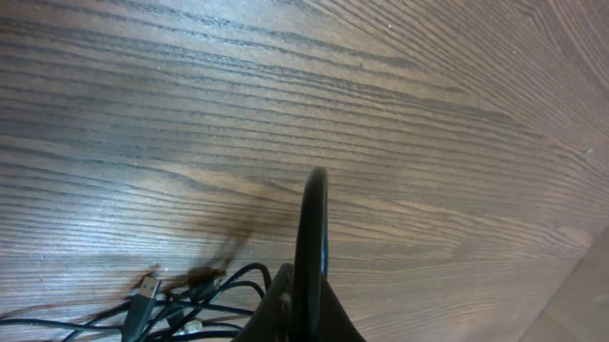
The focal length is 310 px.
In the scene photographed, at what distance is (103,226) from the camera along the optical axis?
19.2 centimetres

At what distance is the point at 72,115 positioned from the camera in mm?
159

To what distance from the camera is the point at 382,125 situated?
0.258 meters

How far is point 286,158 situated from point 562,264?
0.758 m

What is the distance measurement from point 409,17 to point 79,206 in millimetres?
252

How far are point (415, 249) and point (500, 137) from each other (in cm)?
16.0

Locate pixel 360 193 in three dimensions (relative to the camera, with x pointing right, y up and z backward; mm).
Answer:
(50, -20, -283)

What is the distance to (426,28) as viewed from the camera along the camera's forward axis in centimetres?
23.5

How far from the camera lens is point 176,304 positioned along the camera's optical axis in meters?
0.238

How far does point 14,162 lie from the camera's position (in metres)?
0.157

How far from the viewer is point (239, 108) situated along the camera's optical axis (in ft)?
0.650

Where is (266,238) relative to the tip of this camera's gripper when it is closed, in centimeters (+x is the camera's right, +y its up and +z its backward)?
(-3.1, -2.2, -16.2)

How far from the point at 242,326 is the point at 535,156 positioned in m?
0.413

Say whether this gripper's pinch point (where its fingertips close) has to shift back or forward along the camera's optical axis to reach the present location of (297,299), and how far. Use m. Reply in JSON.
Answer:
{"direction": "back", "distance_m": 0.029}

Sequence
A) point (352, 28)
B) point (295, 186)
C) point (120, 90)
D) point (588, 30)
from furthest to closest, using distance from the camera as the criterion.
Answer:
point (588, 30) → point (295, 186) → point (352, 28) → point (120, 90)

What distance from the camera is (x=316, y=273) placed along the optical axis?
7.0 cm

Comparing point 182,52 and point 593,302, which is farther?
point 593,302

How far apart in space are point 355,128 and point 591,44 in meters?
0.315

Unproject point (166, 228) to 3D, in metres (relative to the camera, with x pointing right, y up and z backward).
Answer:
(-0.095, -0.039, -0.212)

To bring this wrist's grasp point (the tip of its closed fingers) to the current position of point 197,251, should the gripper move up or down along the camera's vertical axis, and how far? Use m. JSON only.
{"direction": "down", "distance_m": 0.026}

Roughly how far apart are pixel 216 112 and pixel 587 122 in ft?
1.650

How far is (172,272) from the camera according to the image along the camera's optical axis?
230 millimetres

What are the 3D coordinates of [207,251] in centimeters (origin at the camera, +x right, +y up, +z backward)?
(-7.5, -6.1, -23.6)

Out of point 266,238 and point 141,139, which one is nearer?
point 141,139

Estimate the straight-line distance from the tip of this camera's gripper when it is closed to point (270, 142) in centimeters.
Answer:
13.7

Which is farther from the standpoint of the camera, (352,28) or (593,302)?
(593,302)

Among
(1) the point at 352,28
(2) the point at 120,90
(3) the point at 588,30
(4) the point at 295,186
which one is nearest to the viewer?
(2) the point at 120,90
